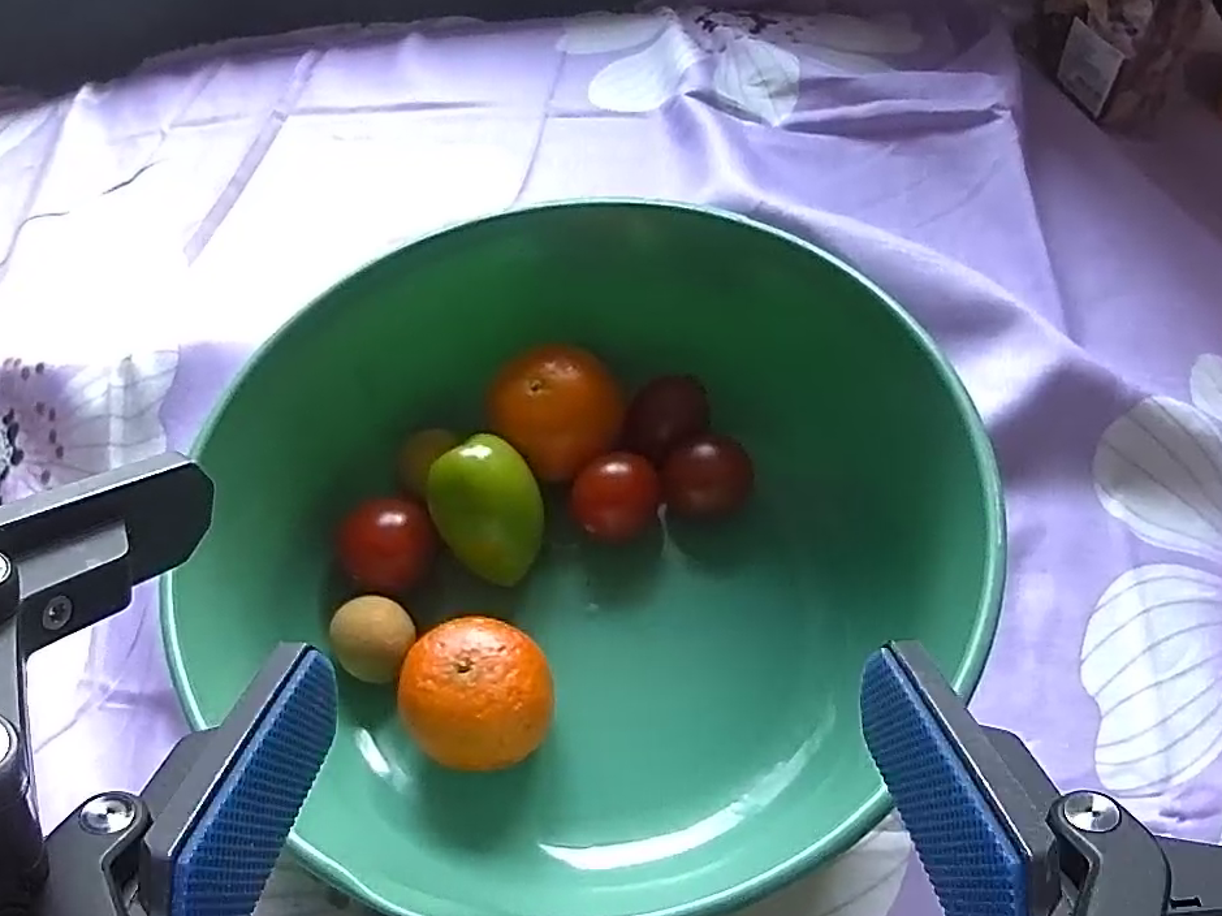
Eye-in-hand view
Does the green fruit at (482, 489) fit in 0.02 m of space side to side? No
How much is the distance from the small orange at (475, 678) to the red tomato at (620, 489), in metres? 0.073
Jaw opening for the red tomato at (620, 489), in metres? 0.027
